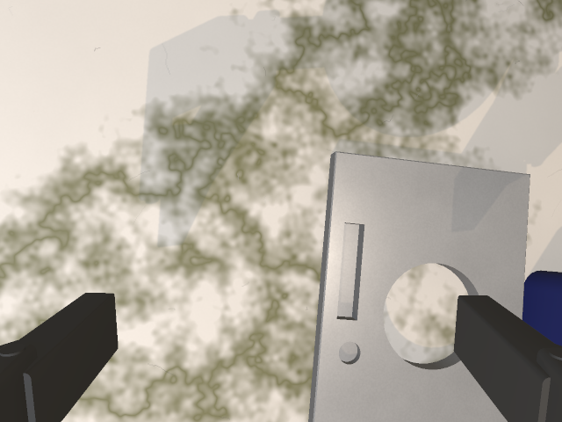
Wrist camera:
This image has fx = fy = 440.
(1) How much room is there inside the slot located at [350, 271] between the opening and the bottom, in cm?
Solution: Around 0.7 centimetres.
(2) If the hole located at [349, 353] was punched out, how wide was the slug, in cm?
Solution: Around 0.9 centimetres.
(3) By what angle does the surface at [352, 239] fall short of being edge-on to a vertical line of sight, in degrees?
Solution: Around 90°.
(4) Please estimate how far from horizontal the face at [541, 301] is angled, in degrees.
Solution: Around 90°.
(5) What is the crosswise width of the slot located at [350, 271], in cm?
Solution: Around 0.8 centimetres.
